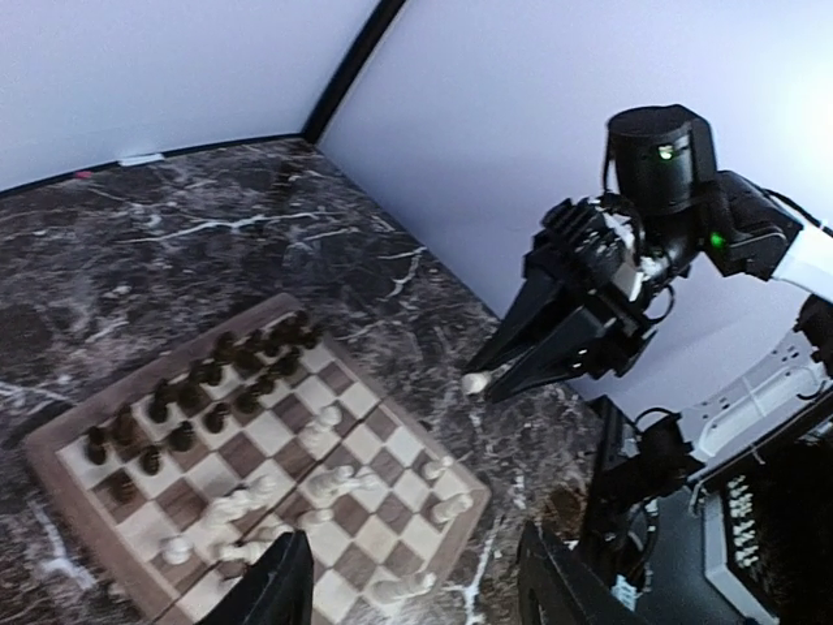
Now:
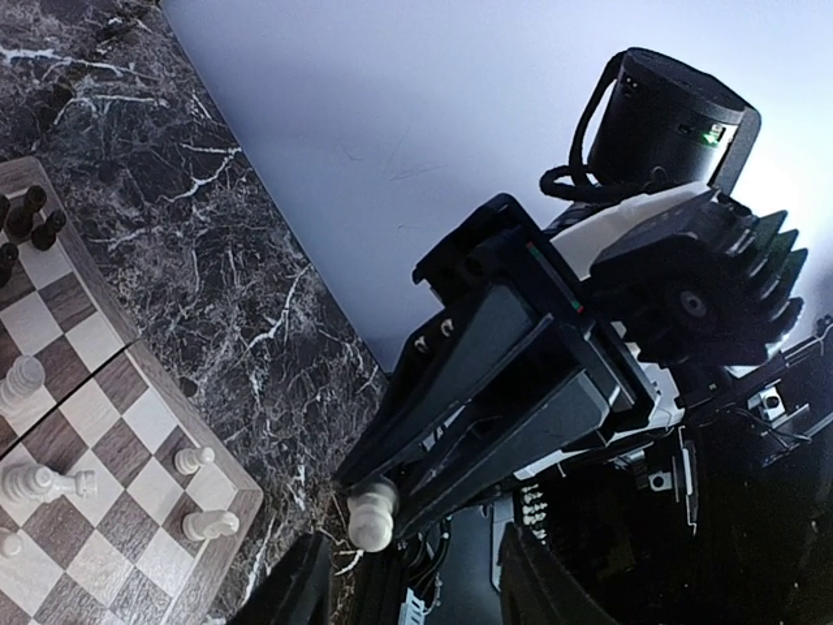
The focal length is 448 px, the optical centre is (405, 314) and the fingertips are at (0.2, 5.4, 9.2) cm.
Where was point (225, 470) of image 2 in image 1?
[459, 476]
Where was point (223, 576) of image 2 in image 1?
[460, 549]
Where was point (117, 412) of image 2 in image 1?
[380, 442]
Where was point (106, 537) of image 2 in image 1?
[380, 518]
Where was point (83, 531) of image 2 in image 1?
[365, 515]
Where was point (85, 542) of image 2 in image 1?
[366, 521]
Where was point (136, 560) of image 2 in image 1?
[400, 534]
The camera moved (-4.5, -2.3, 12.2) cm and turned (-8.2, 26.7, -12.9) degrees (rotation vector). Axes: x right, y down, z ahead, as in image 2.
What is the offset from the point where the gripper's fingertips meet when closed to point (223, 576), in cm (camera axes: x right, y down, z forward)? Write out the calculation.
Same point in image 1: (460, 549)
Lens distortion: too large to triangulate
Depth ≈ 23.0 cm
Right of the camera ≈ -11.3 cm
Down from the camera ≈ 16.3 cm
From the fingertips = (right, down, depth) − fingertips = (-11.3, 16.3, 23.0) − (0.2, 5.4, 9.2) = (-11.5, 10.9, 13.8) cm
Between the fingers? no
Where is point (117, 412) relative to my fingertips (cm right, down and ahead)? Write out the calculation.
Same point in image 1: (380, 442)
Lens distortion: too large to triangulate
Depth ≈ 21.6 cm
Right of the camera ≈ -16.5 cm
Down from the camera ≈ 5.6 cm
From the fingertips = (right, down, depth) − fingertips = (-16.5, 5.6, 21.6) − (0.2, 5.4, 9.2) = (-16.7, 0.2, 12.4) cm
Between the fingers? no
